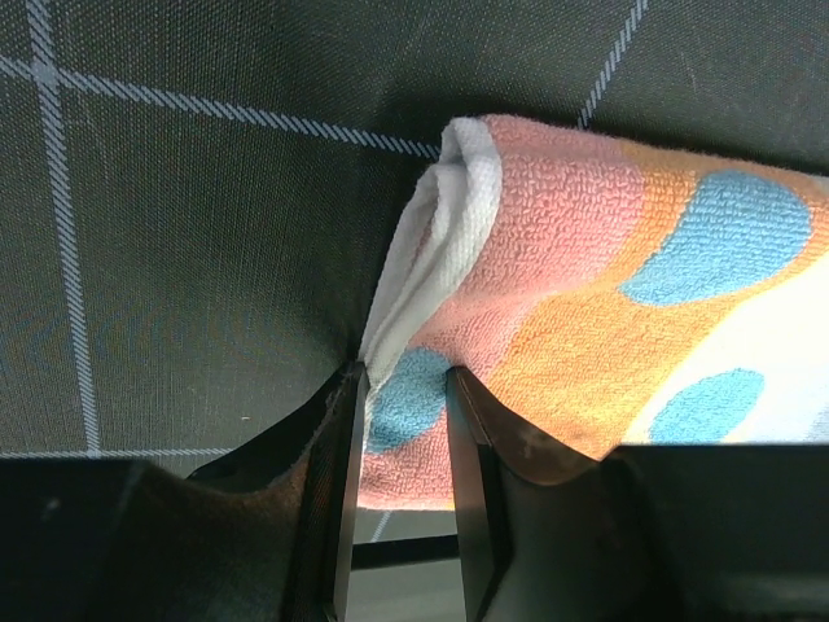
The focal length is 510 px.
fingertips → the towel near 631,290: 6.6 centimeters
